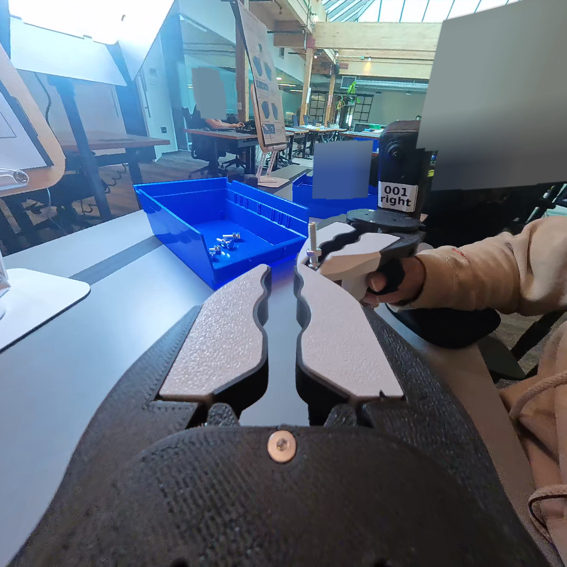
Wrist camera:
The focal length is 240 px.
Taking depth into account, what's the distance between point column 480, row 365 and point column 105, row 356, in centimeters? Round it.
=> ~45 cm
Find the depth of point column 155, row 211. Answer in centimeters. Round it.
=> ~43 cm
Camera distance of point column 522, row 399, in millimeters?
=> ~238 mm
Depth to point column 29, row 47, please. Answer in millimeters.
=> ~397 mm
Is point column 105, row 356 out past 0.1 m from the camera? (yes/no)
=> yes
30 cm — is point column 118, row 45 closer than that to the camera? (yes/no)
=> no
